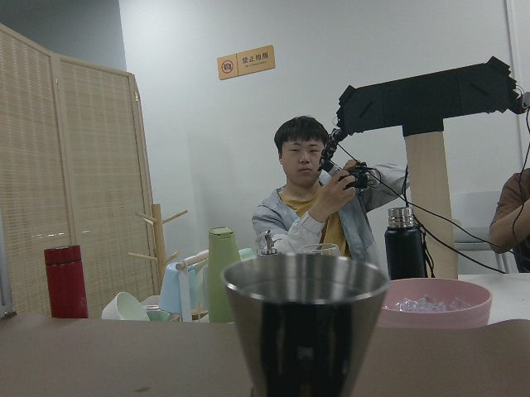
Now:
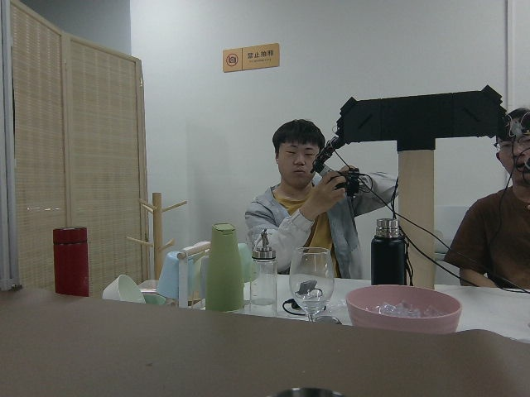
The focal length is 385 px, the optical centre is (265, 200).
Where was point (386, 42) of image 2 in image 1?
[381, 32]
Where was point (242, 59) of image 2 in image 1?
[237, 64]
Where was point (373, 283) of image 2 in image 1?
[391, 278]
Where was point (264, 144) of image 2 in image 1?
[268, 150]
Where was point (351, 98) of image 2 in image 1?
[349, 87]
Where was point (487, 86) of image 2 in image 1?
[492, 57]
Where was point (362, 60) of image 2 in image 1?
[359, 53]
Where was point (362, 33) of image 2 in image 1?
[356, 25]
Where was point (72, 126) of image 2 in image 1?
[69, 147]
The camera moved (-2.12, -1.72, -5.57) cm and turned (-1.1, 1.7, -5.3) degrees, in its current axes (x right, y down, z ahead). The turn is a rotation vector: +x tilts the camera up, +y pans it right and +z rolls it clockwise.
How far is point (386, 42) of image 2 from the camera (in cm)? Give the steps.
Same point in image 1: (381, 32)
Lens distortion: small
Without the rotation = (381, 32) rotated by (1.1, -1.7, 5.3) degrees = (385, 36)
Parallax in y = 36 - 42 = -6 px, too small to triangulate
Estimated depth ~ 233.8 cm
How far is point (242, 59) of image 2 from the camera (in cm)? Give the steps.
Same point in image 1: (237, 64)
Lens distortion: small
Without the rotation = (237, 64) rotated by (1.1, -1.7, 5.3) degrees = (238, 53)
Parallax in y = 53 - 59 = -6 px, too small to triangulate
Estimated depth ~ 260.4 cm
